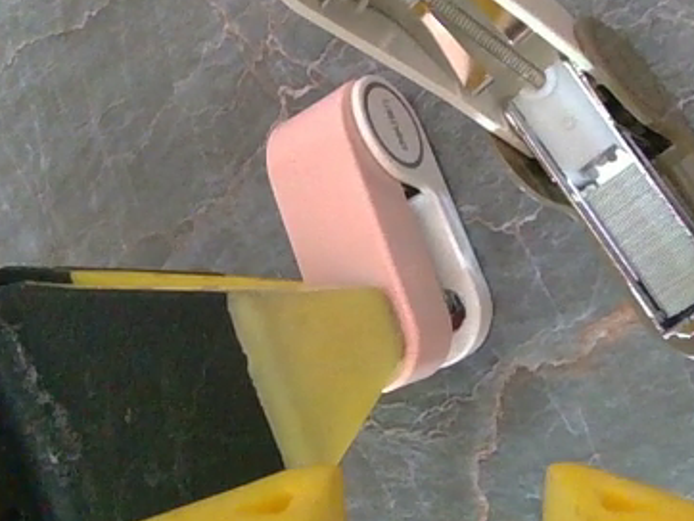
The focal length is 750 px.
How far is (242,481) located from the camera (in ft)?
0.383

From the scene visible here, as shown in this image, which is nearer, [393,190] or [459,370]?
[393,190]

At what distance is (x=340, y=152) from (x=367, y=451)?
0.088 m

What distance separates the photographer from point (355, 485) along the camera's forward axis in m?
0.206

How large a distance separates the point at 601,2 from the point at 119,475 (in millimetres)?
121

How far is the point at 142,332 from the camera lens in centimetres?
11.4

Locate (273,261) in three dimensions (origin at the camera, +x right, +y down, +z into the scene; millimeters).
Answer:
(-20, 0, 215)

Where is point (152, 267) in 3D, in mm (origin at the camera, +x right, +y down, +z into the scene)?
(-62, 2, 252)

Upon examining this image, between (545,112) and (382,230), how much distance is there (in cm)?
3.9

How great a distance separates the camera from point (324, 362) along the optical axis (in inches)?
5.05

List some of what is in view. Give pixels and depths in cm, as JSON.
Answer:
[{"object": "staples", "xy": [650, 234], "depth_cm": 12.8}, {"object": "stapler", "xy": [560, 119], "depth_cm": 13.2}]

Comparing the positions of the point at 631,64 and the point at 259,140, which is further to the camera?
the point at 259,140

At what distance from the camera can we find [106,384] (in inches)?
4.44

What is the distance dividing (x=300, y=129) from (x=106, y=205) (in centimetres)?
12.8

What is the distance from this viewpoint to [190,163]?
0.233 m

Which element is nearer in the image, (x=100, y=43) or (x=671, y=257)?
(x=671, y=257)

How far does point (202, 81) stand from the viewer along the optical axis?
0.225 meters

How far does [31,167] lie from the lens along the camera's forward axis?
0.961 ft
